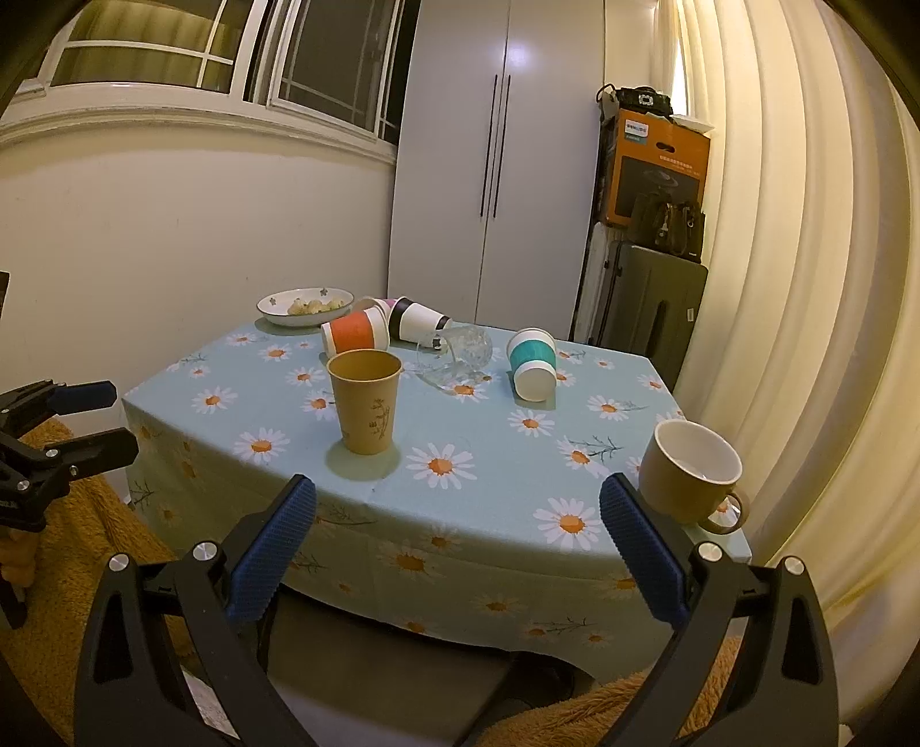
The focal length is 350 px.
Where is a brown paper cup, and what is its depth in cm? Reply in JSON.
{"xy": [356, 387], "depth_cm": 28.8}
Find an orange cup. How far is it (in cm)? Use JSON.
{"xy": [359, 330], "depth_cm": 49.5}
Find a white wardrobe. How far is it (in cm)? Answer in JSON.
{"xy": [496, 162], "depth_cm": 147.4}
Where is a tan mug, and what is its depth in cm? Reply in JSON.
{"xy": [697, 481], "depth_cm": 22.9}
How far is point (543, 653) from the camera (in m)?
0.33
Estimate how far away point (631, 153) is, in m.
1.08
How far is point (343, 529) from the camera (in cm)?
29.2
